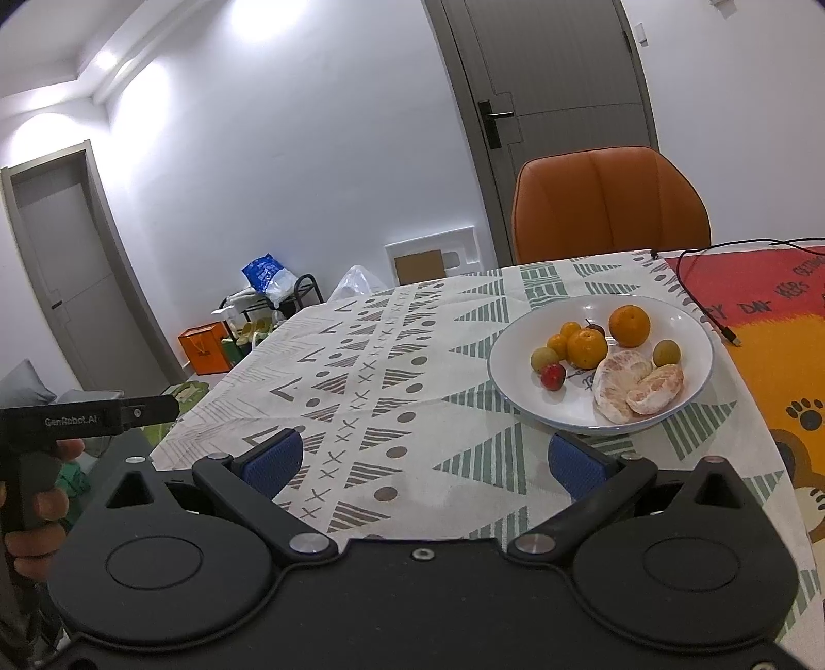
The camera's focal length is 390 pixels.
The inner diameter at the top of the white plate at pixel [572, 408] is 19.2 cm.
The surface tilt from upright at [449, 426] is 90°.
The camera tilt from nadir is 64°.
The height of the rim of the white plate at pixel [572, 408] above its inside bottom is 3.3 cm.
